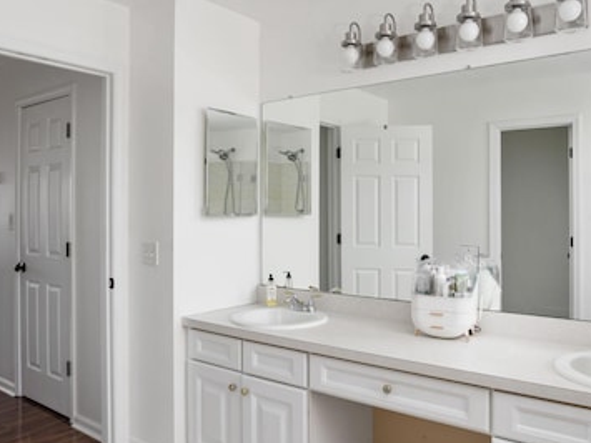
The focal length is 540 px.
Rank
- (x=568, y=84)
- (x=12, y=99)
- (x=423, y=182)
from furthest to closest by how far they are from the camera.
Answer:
1. (x=12, y=99)
2. (x=423, y=182)
3. (x=568, y=84)

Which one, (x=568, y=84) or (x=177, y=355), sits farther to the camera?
(x=177, y=355)

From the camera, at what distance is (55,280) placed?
3466 millimetres

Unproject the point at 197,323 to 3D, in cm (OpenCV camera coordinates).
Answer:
(-48, 50, 261)

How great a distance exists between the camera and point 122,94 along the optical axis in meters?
2.91

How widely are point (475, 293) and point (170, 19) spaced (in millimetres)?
1949

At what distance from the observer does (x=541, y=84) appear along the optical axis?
2.19 m

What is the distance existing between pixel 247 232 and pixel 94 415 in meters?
1.42

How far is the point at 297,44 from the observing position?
294 centimetres

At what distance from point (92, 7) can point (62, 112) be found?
2.81 feet

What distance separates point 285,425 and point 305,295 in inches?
31.4

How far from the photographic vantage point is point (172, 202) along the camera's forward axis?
8.83 feet

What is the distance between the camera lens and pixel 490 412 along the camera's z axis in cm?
169

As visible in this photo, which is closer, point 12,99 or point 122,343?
point 122,343

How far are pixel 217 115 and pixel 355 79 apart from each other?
2.41ft

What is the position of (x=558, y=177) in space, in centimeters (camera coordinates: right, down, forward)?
(106, -18, 217)

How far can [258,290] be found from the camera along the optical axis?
3.08m

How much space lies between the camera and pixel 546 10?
215cm

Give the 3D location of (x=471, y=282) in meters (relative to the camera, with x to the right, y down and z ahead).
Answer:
(0.73, 0.25, 2.22)

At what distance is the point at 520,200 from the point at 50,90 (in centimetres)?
285

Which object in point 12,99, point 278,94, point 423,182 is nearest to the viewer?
point 423,182

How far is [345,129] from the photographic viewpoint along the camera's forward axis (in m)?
2.77

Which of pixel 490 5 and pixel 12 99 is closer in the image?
pixel 490 5
